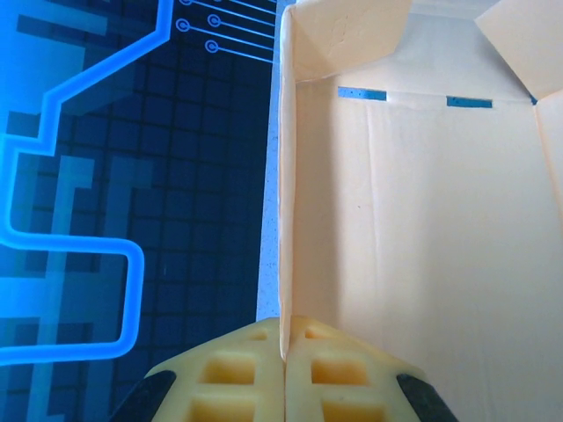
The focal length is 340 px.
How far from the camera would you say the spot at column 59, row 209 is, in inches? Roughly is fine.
That's 15in.
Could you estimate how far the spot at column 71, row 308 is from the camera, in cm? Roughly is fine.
Roughly 37cm from the viewpoint.
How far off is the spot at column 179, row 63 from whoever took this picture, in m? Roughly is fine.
I'd say 0.43m.
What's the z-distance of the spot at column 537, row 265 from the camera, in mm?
It's roughly 146mm from the lens.
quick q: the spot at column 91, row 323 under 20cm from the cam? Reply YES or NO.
NO
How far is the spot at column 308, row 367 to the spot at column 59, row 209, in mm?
Looks like 395mm.
